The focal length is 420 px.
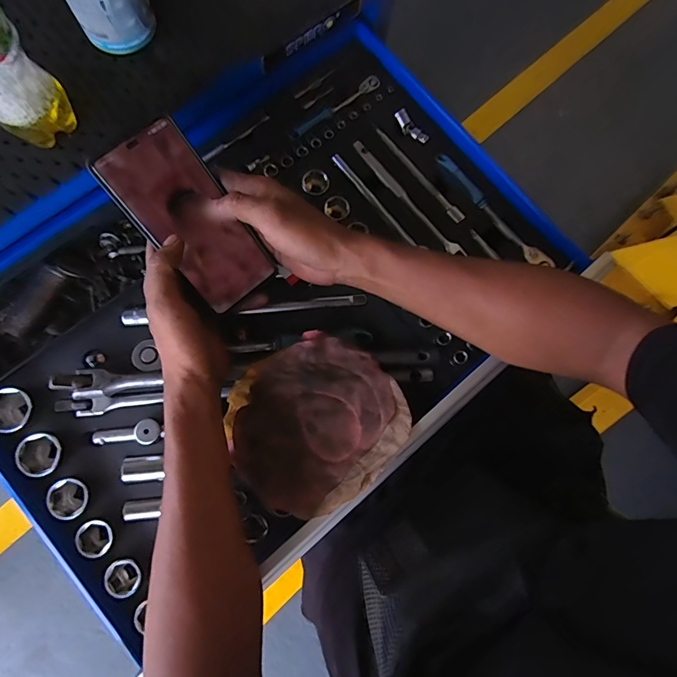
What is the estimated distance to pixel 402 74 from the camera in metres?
0.487

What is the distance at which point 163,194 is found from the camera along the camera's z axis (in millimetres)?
354

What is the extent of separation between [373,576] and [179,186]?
0.405 meters

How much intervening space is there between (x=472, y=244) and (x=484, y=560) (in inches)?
12.62

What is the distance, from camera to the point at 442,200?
48.1 centimetres

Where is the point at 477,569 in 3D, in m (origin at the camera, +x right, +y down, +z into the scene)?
(0.123, 0.204, 0.368)

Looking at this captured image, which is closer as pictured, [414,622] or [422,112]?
[414,622]

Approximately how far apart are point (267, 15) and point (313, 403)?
15.54 inches

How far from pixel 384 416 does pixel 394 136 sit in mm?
327

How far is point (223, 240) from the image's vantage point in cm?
38.6

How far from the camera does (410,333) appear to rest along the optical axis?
17.69 inches

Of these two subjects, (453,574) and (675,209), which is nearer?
(453,574)

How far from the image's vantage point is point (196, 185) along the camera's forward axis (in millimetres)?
365

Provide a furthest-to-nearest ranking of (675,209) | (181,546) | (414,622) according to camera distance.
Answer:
(675,209), (414,622), (181,546)

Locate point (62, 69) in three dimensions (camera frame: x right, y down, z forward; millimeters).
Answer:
(-258, -250, 387)

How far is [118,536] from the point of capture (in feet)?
1.273

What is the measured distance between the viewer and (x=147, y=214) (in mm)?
352

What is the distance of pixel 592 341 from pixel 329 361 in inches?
9.10

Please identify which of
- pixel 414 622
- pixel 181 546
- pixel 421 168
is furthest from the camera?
pixel 421 168

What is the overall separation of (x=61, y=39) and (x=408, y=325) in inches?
16.88

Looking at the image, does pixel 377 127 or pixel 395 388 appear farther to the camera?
pixel 377 127

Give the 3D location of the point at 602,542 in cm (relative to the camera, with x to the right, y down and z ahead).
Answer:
(20.6, 15.9, 32.5)

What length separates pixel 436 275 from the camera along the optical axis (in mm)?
365
